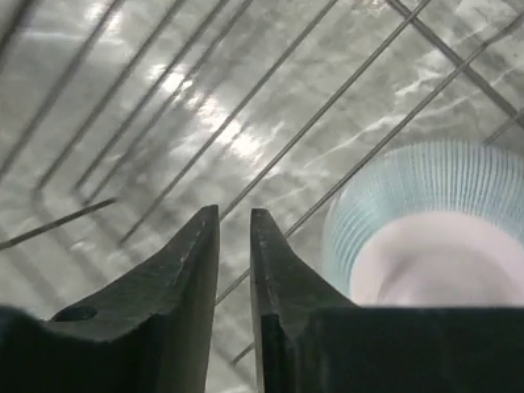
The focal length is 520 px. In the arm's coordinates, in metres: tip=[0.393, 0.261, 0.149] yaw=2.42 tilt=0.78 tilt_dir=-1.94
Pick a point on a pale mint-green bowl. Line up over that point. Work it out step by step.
Pale mint-green bowl: pixel (470, 178)
Going straight down, the gripper lands at: (324, 154)
Error right in the picture ≈ 0.067 m
Error up in the picture ≈ 0.002 m
Picture right, in the arm's axes = (cos(yaw), sin(yaw)) = (cos(2.42), sin(2.42)) = (-0.751, 0.661)
Picture up, in the arm's axes = (-sin(yaw), cos(yaw)) = (-0.661, -0.751)
Move = error right * picture right + error up * picture up = 0.067 * (-0.751, 0.661) + 0.002 * (-0.661, -0.751) = (-0.052, 0.043) m
Target = tip + move = (0.393, 0.261) + (-0.052, 0.043) = (0.341, 0.304) m
Length of the move = sqrt((-0.052)^2 + 0.043^2) = 0.067 m
Lined up before moving (within 0.02 m)? 0.067 >= 0.02, so no
